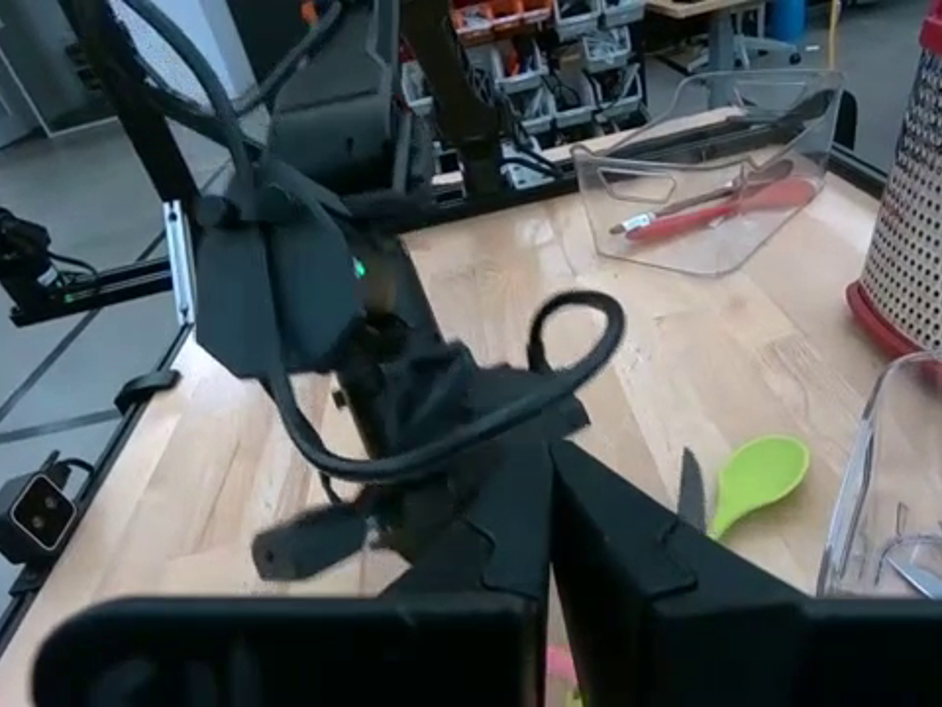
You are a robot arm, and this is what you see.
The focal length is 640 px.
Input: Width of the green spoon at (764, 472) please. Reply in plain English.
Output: About 0.034 metres across.
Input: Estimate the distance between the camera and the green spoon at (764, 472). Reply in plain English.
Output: Estimated at 0.361 metres.
